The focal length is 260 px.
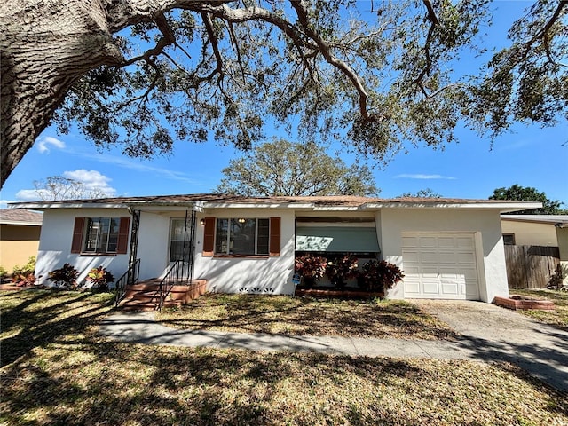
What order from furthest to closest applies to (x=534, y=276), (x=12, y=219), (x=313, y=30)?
(x=12, y=219), (x=534, y=276), (x=313, y=30)

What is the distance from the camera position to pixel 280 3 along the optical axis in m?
6.88

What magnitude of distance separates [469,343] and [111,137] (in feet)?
37.3

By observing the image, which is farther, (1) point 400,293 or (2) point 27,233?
(2) point 27,233

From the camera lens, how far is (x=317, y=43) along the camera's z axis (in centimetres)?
651

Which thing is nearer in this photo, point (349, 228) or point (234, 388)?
point (234, 388)

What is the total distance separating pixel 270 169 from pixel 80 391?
67.0ft

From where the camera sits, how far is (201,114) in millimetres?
9648

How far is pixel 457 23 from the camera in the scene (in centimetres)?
609

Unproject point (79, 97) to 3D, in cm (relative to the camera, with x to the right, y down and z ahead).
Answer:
(-611, -346, 766)

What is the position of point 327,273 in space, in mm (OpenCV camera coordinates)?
(1527, 2113, 8922)

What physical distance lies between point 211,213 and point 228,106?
4.05 meters

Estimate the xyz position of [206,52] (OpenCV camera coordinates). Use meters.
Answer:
(-2.56, -5.29, 8.48)

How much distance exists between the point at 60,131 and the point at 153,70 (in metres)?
3.53

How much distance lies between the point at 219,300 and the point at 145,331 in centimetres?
284

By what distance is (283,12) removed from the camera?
22.8ft

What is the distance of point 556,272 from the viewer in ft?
36.9

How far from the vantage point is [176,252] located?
960 centimetres

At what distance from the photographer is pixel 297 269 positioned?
898 cm

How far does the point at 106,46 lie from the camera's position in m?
2.36

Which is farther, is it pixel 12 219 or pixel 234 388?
pixel 12 219

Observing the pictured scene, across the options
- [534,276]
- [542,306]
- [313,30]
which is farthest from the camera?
[534,276]

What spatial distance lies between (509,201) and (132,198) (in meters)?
13.7
